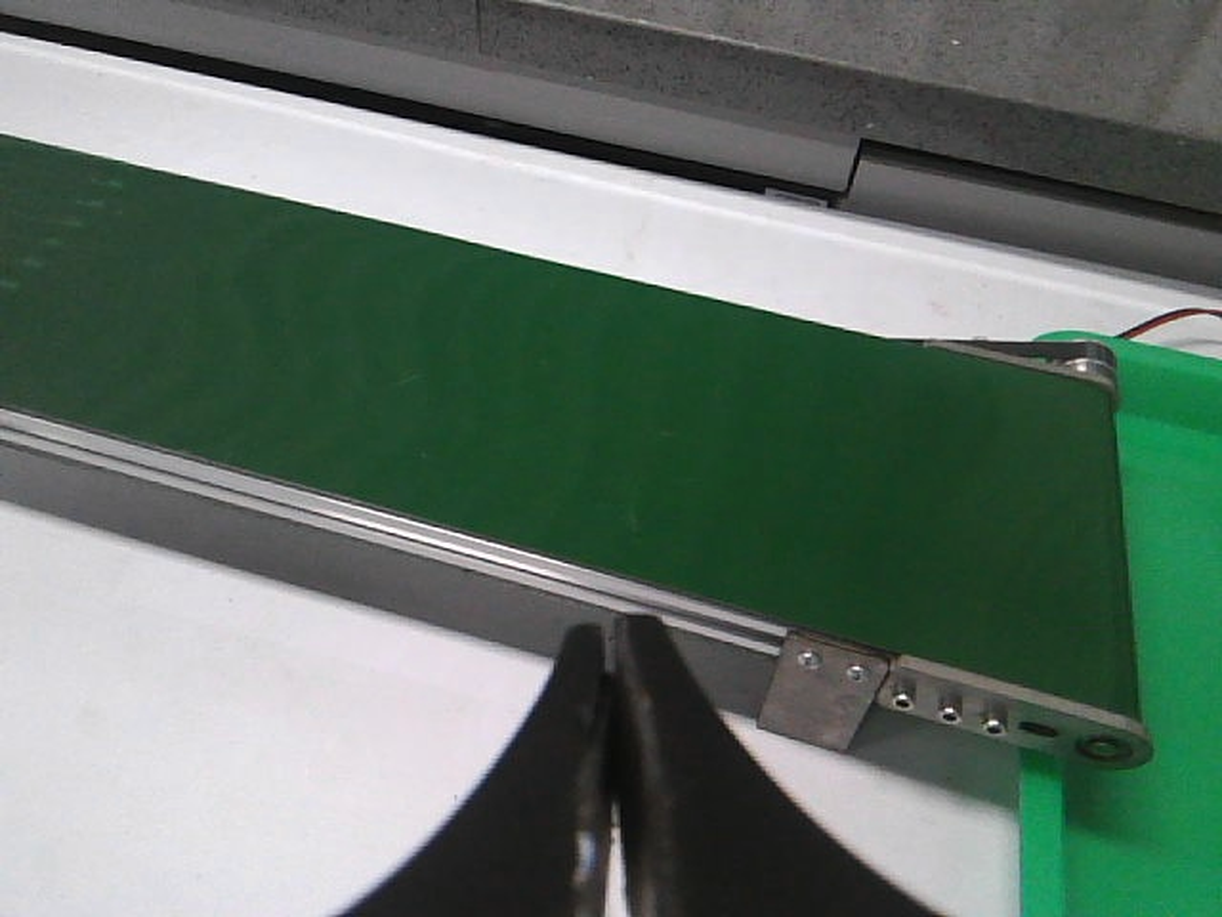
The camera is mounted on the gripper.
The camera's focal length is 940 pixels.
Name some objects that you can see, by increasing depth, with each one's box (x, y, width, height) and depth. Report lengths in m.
- green mat: [1022, 338, 200, 579], 0.326 m
- green conveyor belt: [0, 139, 1136, 575], 0.333 m

